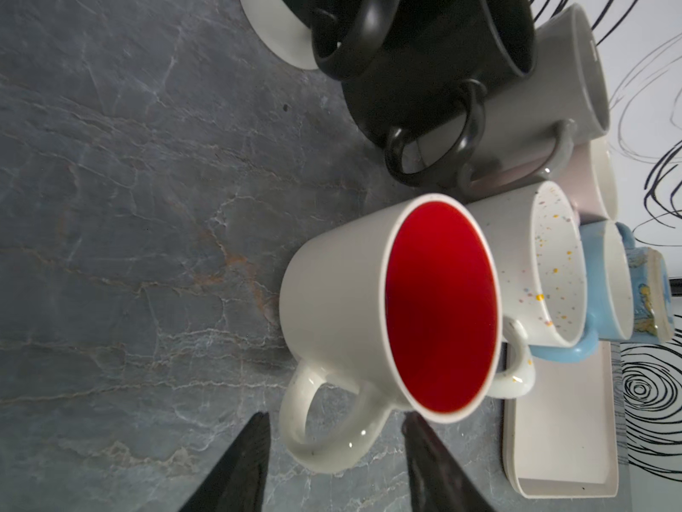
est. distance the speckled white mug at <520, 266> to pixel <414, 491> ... 0.112 m
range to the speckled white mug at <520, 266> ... 0.147 m
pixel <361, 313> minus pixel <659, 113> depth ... -0.265 m
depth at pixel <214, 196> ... 0.143 m
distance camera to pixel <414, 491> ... 0.082 m
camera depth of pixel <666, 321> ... 0.246 m
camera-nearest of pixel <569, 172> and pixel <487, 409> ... Pixel <569, 172>
